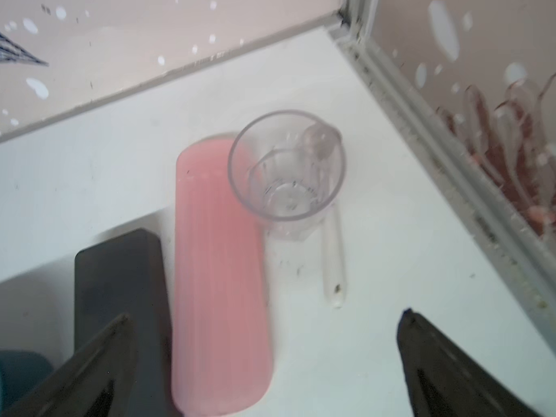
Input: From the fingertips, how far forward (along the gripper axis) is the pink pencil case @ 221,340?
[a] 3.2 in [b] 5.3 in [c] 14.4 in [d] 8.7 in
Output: a
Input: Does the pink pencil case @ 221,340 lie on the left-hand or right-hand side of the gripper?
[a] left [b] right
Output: a
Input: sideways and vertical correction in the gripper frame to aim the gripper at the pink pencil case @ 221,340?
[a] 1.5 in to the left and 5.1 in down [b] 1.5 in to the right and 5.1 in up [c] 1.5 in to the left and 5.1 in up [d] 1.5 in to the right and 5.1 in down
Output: a
